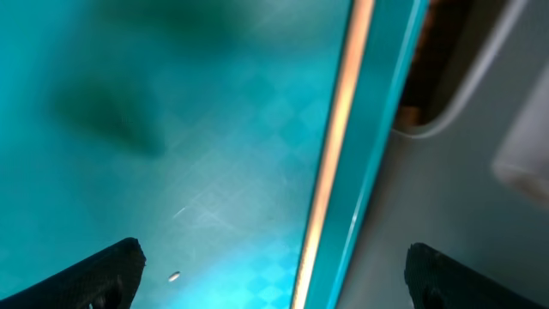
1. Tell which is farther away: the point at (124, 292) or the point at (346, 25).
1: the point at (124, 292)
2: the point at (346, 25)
2: the point at (346, 25)
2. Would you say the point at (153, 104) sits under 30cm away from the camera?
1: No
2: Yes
2: Yes
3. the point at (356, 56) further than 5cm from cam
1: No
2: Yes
2: Yes
